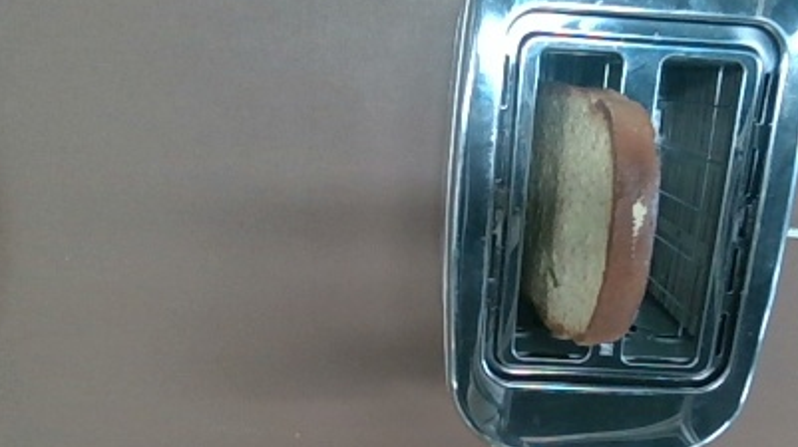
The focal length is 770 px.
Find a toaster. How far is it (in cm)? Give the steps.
Position in the image: (681, 10)
Edges: (450, 164), (790, 204)
Apparent size = sqrt((790 - 450)^2 + (204 - 164)^2) = 342 px
Physical size ≈ 15.4 cm
Distance from the camera = focal length * physical size / apparent size = 770 * 15.4 / 342 = 34.7 cm
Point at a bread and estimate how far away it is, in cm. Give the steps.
Position in the image: (594, 155)
Edges: (579, 342), (602, 91)
Apparent size = sqrt((602 - 579)^2 + (342 - 91)^2) = 252 px
Physical size ≈ 10.1 cm
Distance from the camera = focal length * physical size / apparent size = 770 * 10.1 / 252 = 30.9 cm
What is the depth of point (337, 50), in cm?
49.0
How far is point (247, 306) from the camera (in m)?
0.541
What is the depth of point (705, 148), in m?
0.353
